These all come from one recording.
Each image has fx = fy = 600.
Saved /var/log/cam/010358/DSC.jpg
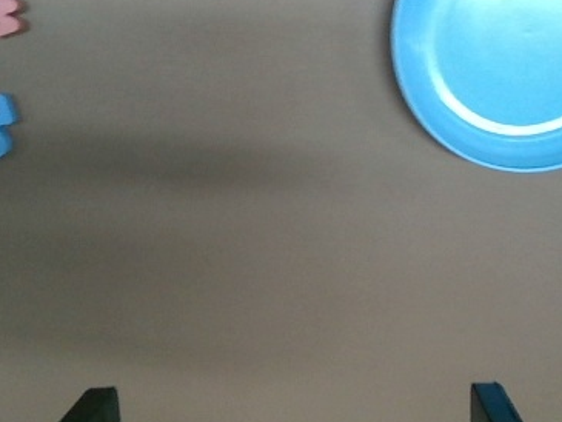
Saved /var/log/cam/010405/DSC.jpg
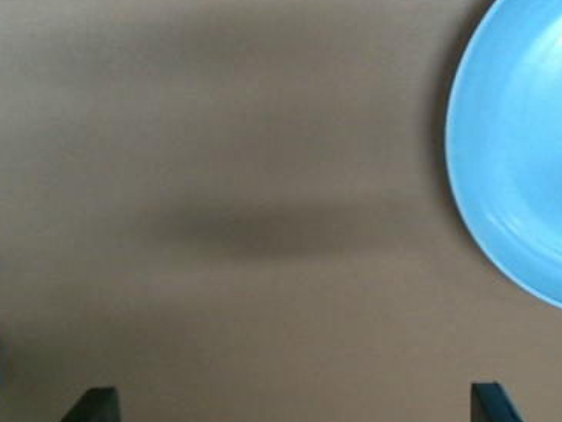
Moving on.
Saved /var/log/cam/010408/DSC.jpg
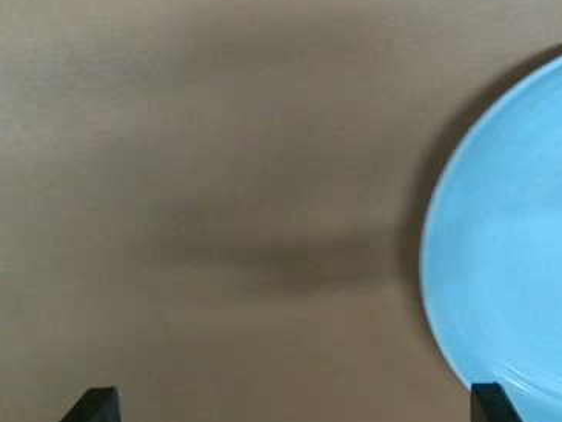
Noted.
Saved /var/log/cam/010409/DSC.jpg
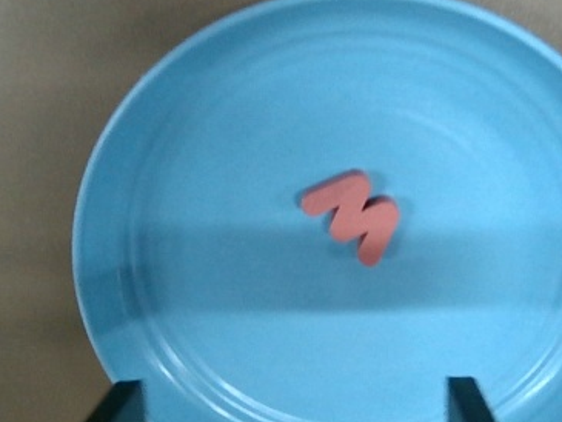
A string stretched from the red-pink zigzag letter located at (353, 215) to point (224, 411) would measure 97 millimetres.
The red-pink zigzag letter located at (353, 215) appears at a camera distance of 210 millimetres.
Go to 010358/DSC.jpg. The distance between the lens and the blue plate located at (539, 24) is 401 millimetres.
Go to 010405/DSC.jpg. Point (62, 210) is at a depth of 348 millimetres.
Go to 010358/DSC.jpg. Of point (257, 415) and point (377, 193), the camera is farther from point (257, 415).
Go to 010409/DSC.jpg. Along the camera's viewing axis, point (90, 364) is 259 millimetres out.
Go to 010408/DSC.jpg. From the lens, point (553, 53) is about 238 millimetres away.
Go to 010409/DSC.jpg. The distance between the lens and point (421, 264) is 220 millimetres.
